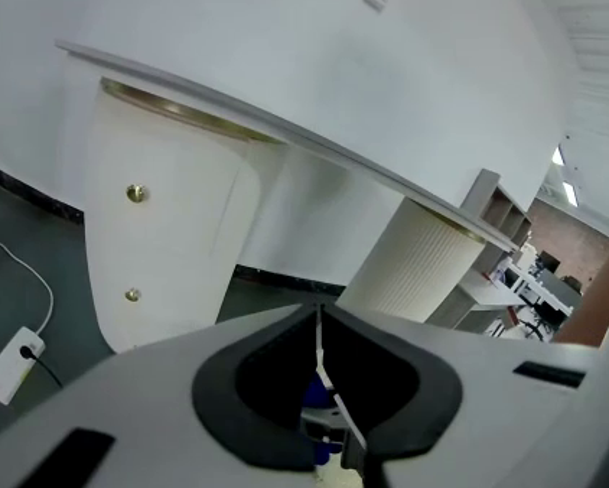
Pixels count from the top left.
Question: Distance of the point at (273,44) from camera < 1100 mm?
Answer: yes

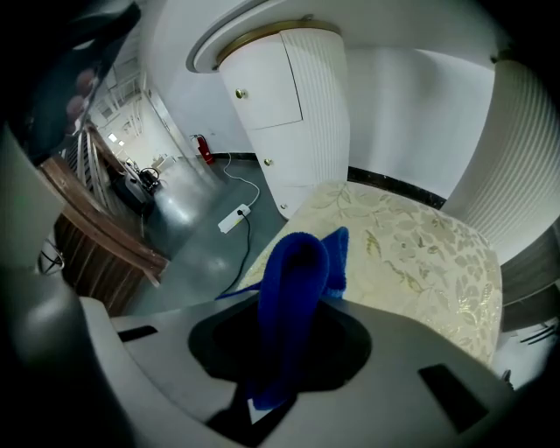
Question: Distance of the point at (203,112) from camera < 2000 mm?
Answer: yes

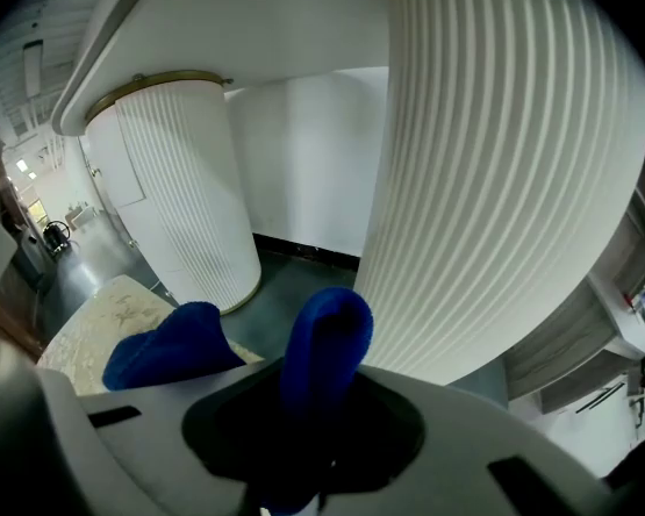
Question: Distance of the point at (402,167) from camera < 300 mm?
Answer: yes

